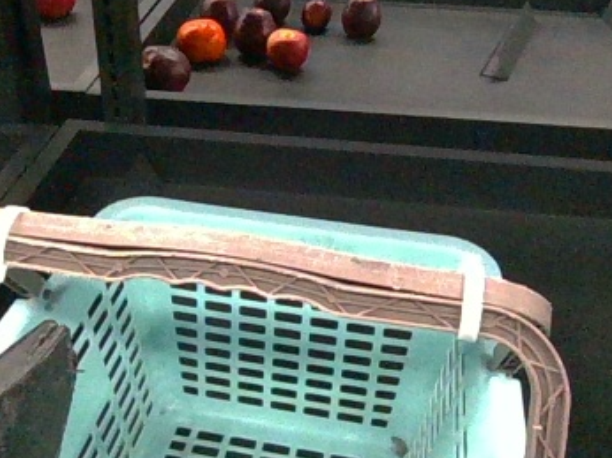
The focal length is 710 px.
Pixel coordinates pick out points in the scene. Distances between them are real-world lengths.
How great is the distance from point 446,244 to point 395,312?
0.225 m

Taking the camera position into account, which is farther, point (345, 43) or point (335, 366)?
point (345, 43)

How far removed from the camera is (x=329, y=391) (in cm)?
57.7

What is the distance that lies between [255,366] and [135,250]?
287mm

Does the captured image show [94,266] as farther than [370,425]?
No

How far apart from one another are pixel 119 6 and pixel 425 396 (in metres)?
0.554

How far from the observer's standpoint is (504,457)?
0.342 m

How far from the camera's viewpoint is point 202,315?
557 mm

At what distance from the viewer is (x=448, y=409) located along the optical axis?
47.5 cm

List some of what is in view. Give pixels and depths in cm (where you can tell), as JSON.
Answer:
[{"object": "brown handle", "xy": [241, 257], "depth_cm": 29.9}, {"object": "white zip tie", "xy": [471, 297]}, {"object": "mint-green slotted basket", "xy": [257, 372], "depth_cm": 58.3}]

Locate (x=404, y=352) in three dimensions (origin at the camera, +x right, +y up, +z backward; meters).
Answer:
(0.075, -0.095, -0.550)

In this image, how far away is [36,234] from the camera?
31.2 centimetres

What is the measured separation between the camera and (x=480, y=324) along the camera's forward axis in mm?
285

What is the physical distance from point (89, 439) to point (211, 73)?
0.871m

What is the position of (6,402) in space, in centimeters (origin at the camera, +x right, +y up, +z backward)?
(-3.5, -2.0, -8.3)

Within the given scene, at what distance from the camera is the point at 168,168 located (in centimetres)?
89.0

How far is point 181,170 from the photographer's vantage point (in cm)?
89.0

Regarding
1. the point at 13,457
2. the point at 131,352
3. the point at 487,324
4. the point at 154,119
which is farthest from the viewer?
the point at 154,119
